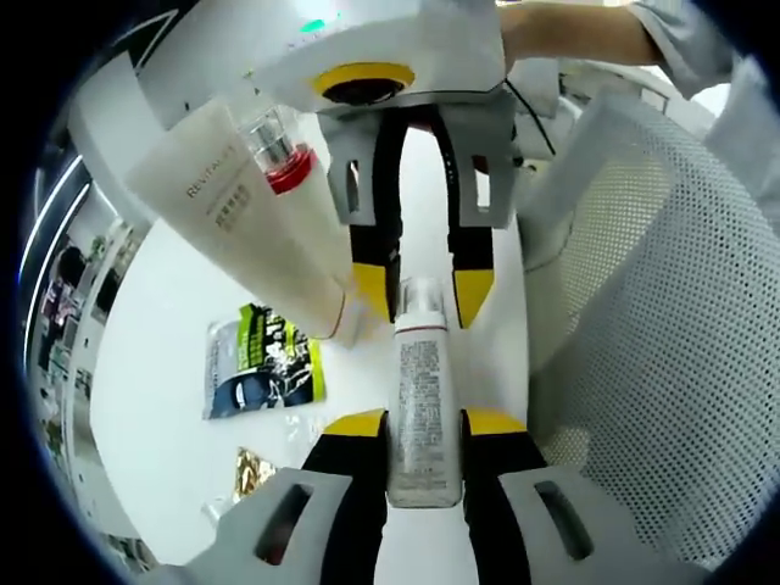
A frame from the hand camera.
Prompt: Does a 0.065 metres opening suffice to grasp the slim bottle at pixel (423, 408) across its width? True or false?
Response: true

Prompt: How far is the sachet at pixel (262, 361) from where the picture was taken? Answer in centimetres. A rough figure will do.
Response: approx. 20 centimetres

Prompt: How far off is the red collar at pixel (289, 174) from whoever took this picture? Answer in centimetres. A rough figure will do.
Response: approx. 11 centimetres

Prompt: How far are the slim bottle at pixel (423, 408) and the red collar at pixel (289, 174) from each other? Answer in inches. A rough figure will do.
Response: approx. 5 inches

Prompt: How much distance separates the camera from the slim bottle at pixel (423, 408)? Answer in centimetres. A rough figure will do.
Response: approx. 10 centimetres

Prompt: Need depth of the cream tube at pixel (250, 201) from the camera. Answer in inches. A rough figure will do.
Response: approx. 4 inches

